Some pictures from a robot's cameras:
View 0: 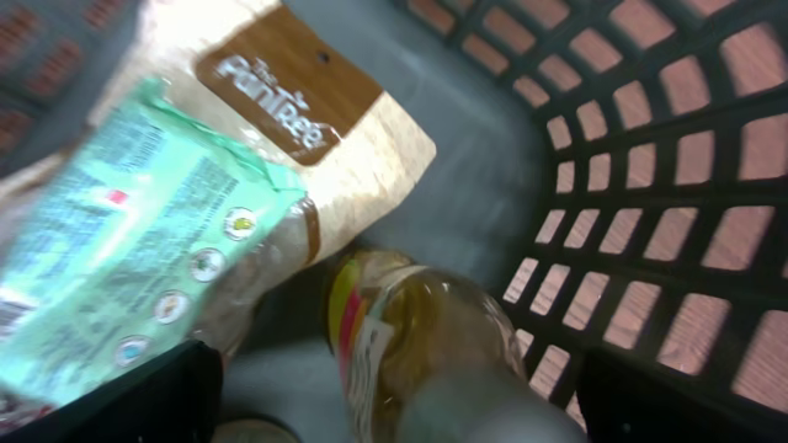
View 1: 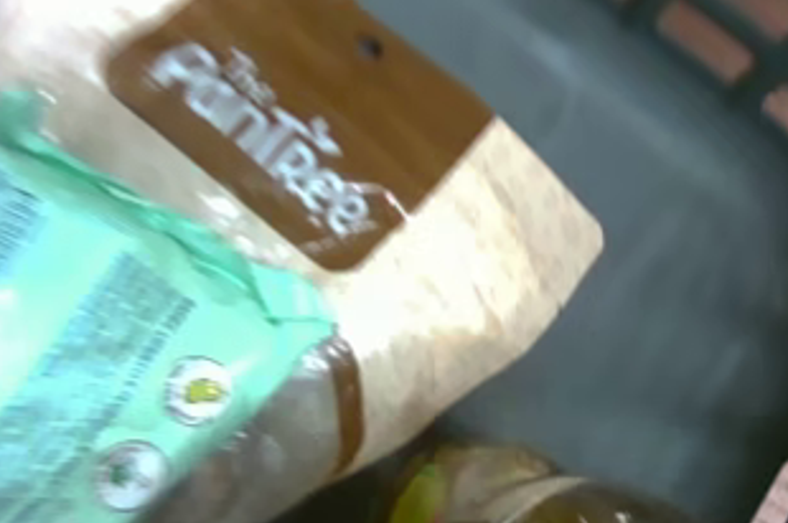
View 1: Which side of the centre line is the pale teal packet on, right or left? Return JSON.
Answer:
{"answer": "left"}
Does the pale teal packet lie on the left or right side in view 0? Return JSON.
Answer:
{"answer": "left"}
